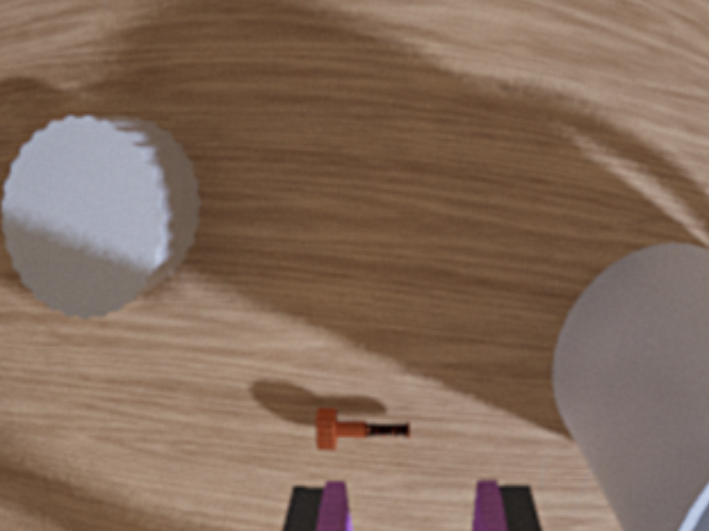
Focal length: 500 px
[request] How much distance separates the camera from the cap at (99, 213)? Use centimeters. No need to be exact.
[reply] Around 13 centimeters.
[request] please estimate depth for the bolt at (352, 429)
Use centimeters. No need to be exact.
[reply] Around 16 centimeters.
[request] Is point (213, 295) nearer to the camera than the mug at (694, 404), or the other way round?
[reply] The mug at (694, 404).
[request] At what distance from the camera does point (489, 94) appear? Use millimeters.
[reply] Around 140 millimeters.
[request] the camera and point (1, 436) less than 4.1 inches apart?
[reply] No.
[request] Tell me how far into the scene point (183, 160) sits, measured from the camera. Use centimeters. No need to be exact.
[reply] Around 15 centimeters.
